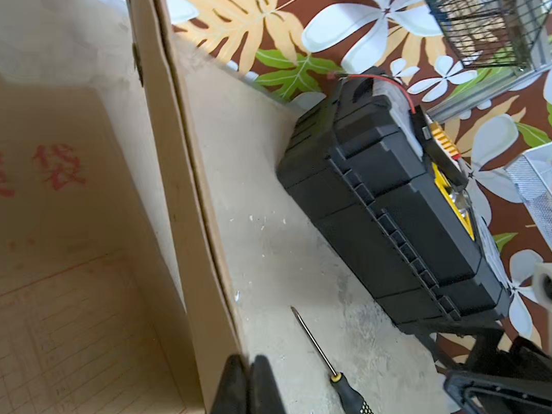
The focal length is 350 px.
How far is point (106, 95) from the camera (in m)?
0.364
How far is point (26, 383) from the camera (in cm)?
22.1
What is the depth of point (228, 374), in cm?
8.4
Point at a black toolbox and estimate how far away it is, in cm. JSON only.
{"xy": [358, 175], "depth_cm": 47.1}
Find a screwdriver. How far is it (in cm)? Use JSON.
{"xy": [358, 411], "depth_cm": 42.7}
